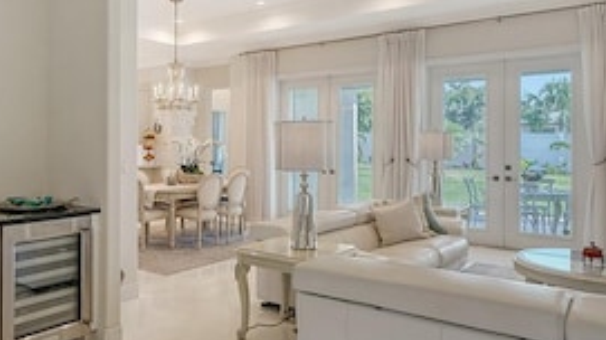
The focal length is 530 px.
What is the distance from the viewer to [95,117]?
323cm

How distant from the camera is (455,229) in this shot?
520 cm

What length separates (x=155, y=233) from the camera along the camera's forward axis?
761cm

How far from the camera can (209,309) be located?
4.17 metres

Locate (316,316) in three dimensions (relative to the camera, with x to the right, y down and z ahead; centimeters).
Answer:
(4, 75, 281)

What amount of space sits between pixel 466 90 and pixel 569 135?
1256 millimetres

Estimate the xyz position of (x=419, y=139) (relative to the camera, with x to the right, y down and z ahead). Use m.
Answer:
(1.32, -0.37, 6.65)

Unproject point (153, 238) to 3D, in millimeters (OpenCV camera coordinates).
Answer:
(-2120, 939, 7164)

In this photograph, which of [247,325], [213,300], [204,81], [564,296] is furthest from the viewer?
[204,81]

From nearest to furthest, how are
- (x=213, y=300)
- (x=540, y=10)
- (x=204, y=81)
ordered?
(x=213, y=300), (x=540, y=10), (x=204, y=81)

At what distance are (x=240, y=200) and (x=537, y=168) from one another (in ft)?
11.9

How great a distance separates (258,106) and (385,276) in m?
6.12

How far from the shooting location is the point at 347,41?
25.5 ft

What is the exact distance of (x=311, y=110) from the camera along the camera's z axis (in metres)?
8.32

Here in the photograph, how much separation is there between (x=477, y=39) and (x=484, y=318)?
5.17 m

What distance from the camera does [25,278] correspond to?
292 centimetres

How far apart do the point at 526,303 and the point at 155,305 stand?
9.48ft

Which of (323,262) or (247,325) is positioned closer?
(323,262)

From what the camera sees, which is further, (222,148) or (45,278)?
(222,148)

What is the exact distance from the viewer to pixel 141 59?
9146 millimetres

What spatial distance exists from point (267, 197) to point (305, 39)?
251cm

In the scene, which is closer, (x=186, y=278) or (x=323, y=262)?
(x=323, y=262)

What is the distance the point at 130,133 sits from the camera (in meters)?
4.26
